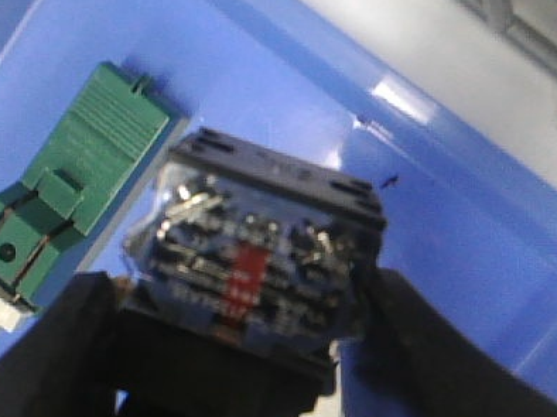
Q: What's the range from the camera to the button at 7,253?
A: Around 304 millimetres.
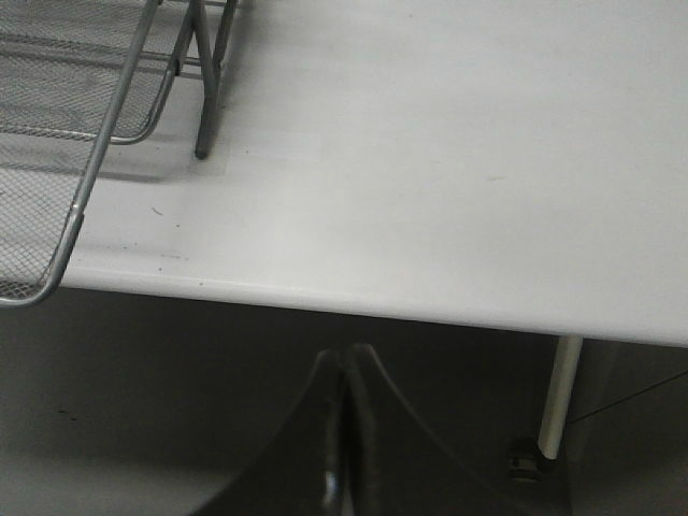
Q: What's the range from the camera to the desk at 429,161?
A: Around 449 millimetres.
